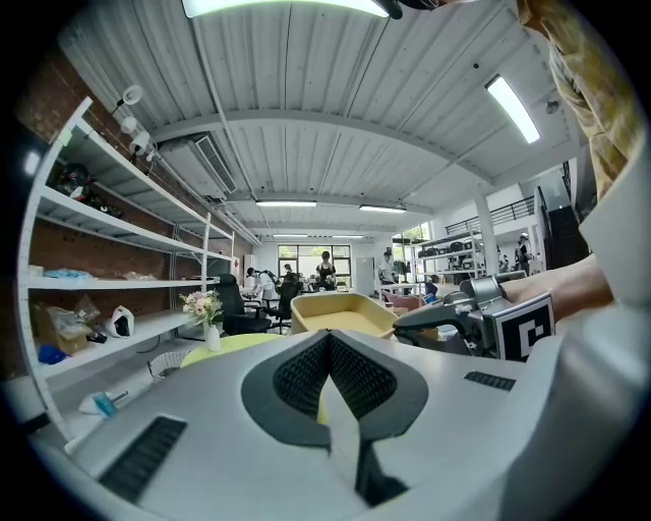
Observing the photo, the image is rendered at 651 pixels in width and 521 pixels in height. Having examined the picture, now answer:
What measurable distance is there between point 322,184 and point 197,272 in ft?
10.351

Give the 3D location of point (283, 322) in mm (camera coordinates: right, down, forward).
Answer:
(-992, 1397, 3153)

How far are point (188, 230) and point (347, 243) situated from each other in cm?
497.3

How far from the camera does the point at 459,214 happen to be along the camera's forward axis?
581.1 centimetres

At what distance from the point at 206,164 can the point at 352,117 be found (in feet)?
7.024

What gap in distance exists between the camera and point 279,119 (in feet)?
4.380

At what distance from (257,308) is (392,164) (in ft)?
11.195

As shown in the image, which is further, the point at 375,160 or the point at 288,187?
the point at 288,187

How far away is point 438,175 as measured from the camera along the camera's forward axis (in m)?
2.496

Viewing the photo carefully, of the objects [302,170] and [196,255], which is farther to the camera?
[302,170]

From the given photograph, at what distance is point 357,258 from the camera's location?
600.6cm

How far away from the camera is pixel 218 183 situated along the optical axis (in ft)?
7.285

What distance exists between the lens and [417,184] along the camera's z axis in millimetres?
3088

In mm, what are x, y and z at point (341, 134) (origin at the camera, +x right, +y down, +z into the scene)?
(178, -1759, 1850)

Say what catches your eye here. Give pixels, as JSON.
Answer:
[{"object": "container", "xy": [341, 312]}]

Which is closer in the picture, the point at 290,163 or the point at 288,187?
the point at 290,163

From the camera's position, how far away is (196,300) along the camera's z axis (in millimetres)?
577

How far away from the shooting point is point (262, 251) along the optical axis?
5520 millimetres
